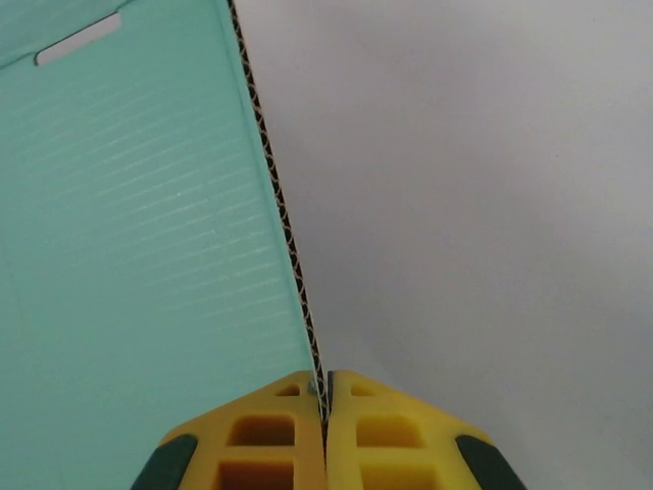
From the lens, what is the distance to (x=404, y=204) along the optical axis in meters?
0.206

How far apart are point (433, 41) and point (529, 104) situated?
2.79 inches

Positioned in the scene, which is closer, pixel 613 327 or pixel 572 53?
pixel 613 327

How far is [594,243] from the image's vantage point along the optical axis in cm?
17.1

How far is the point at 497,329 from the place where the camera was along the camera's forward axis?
0.566 ft

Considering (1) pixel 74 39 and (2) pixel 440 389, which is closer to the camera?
(1) pixel 74 39

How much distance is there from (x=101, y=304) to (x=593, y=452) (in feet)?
0.619

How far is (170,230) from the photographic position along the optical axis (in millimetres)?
131

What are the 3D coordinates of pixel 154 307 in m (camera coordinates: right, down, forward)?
(-0.058, 0.021, 0.133)

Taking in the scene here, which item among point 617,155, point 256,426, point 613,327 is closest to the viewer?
point 256,426

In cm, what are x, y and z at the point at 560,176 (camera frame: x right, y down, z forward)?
(10.8, -3.2, 18.5)

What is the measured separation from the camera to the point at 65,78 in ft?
0.456

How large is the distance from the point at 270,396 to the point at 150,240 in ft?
0.264

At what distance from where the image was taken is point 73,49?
13.9 centimetres

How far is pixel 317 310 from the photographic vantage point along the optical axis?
202 millimetres

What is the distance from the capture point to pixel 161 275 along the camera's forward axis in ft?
0.434

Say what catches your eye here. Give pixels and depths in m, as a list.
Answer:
- paper box [134, 246]: 0.136 m

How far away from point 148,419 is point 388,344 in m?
0.103
